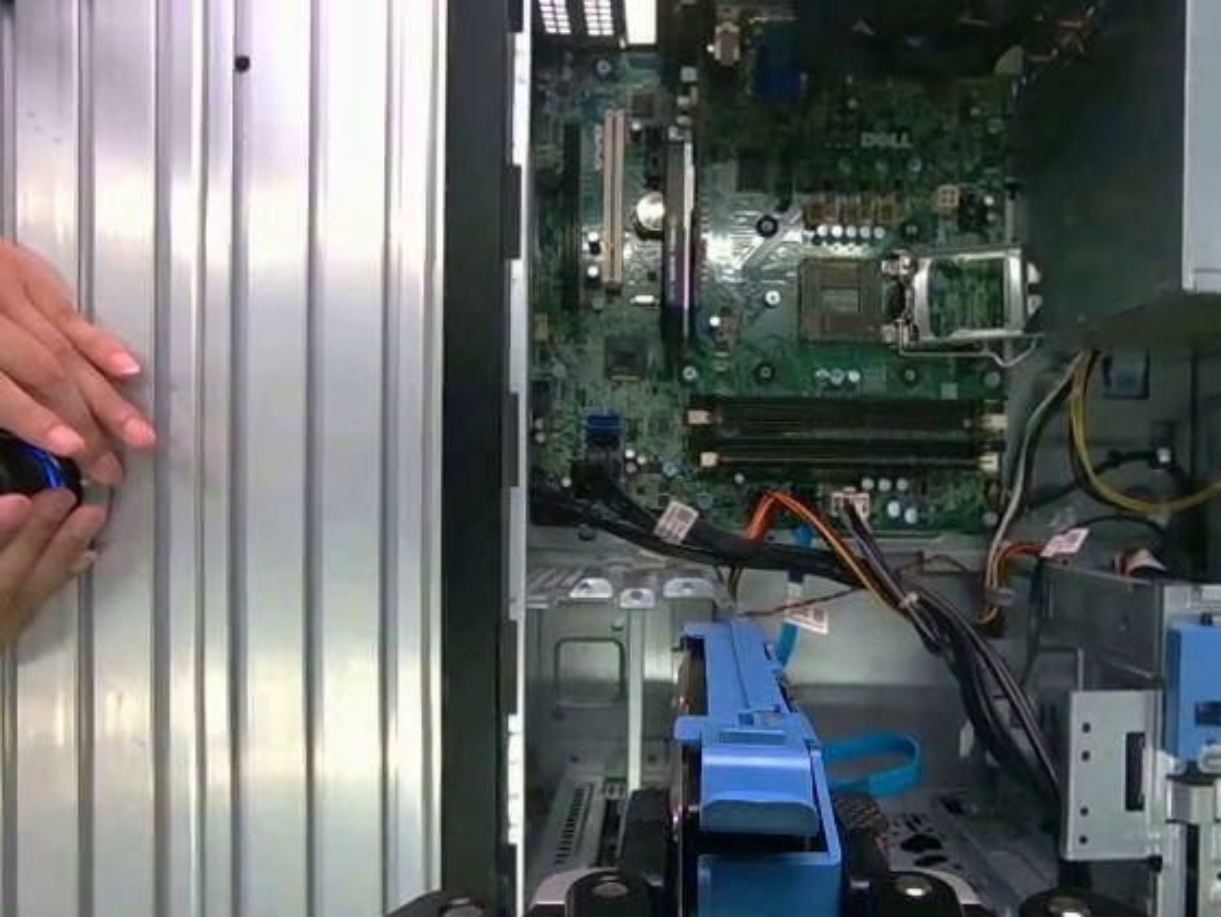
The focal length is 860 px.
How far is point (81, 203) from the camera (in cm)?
45.2
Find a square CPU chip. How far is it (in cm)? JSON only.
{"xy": [841, 290], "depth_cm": 44.6}
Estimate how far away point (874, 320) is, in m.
0.45
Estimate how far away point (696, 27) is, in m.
0.41
